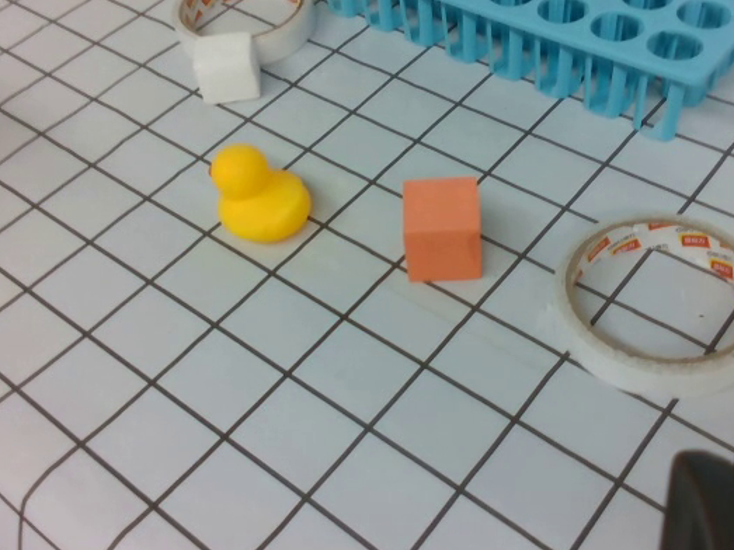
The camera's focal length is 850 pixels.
> How far is the point at x=667, y=187 from where the picture was taken?
About 17.3 inches.
> Between the point at x=324, y=211 and the point at x=619, y=309, which is at greater depth?
The point at x=324, y=211.
> What is the depth value of the point at x=538, y=66?
About 19.3 inches.
> how far away is the point at x=619, y=309 from the point at x=692, y=52
About 6.0 inches.
> Tell me how far it is between the point at x=470, y=494 and the point at x=324, y=211.
About 7.1 inches.
> How far is the point at x=698, y=205 from where the picture was taken?
About 16.8 inches.
